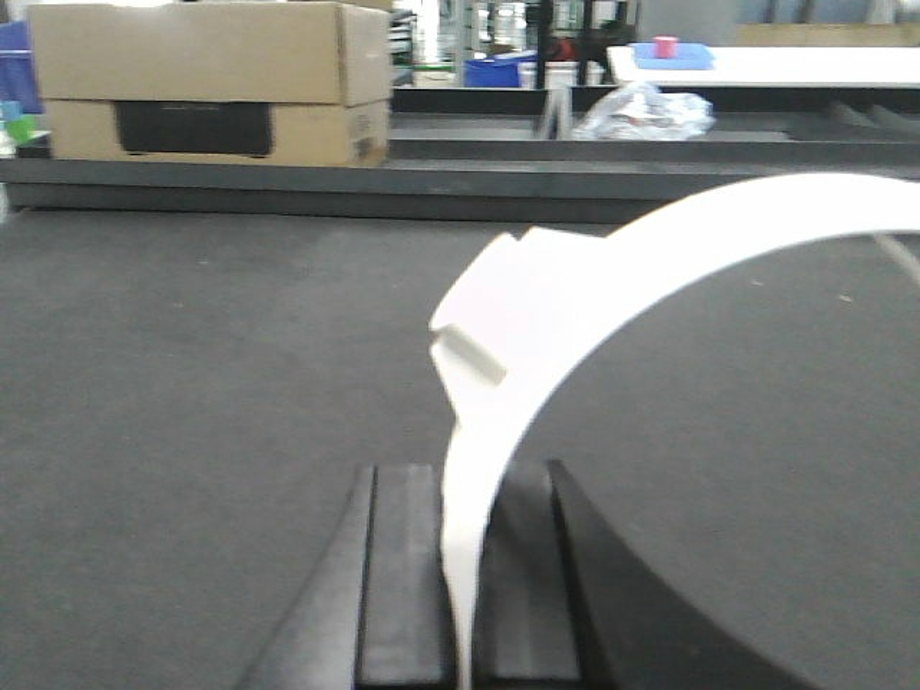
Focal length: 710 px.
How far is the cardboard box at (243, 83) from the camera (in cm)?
102.3
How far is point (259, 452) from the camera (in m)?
0.599
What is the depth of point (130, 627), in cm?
45.0
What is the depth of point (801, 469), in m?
0.562
